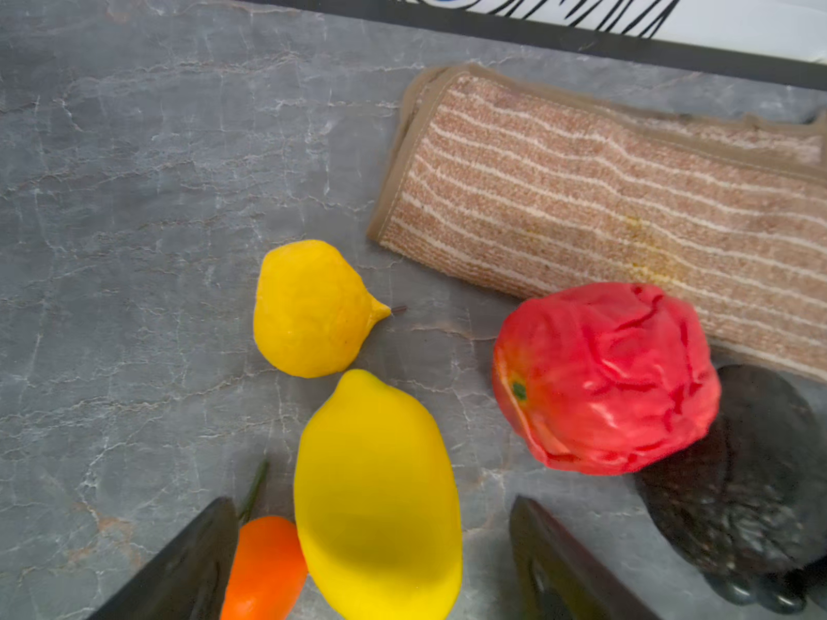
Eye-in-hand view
Which direction, left or right from the camera's perspective, does the dark avocado at [745, 496] travel if someone pushes it directly toward the yellow lemon at [318, 313]?
1: right
2: left
2: left
If a robot asked for the leftmost of the yellow lemon at [318, 313] and the dark avocado at [745, 496] picked the yellow lemon at [318, 313], did it make a mistake?
1: no
2: yes
1: no
